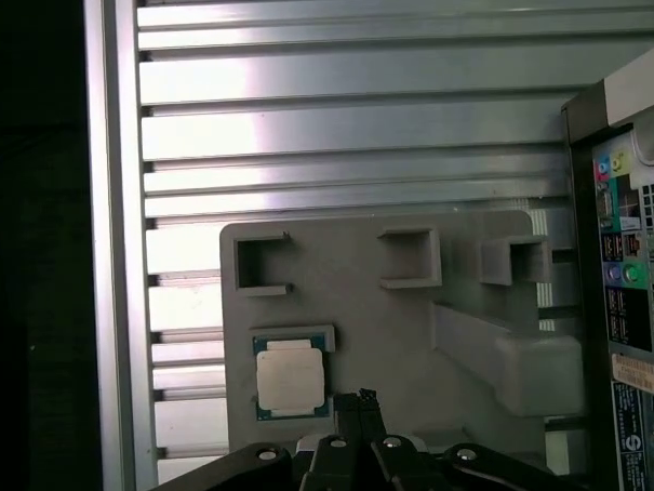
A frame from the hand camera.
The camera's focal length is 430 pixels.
real distance point (x=272, y=257) to the chip located at (x=291, y=374) (centimeters)	7.8
point (x=554, y=388) → point (x=141, y=447) length (centimeters)	26.8
closer to viewer point (x=554, y=388) vs point (x=141, y=447)	point (x=554, y=388)
distance point (x=142, y=84) to point (x=583, y=193) (centimeters)	31.5
camera range to the chip located at (x=291, y=374) (centimeters)	27.7
point (x=490, y=216) observed depth (centimeters)	29.9
